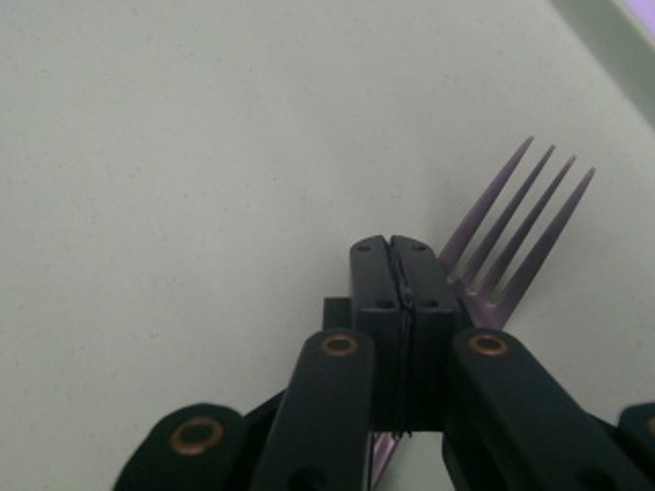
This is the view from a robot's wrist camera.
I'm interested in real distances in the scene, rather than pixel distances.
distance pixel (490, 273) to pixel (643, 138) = 67 mm
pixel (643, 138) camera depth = 129 mm
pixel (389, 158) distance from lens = 133 mm
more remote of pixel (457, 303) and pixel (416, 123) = Pixel (416, 123)
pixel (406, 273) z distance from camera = 87 mm
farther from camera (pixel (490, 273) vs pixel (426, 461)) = Pixel (490, 273)
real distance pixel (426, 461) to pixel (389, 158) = 82 mm
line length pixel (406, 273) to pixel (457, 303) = 13 mm
